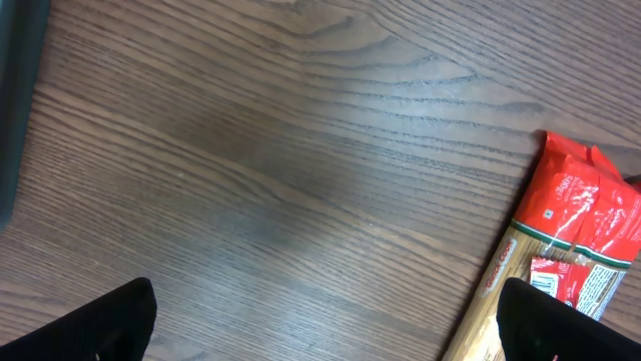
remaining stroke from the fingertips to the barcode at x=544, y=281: 9 cm
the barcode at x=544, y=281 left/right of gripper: right
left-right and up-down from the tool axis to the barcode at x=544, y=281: right 15 cm; down 8 cm
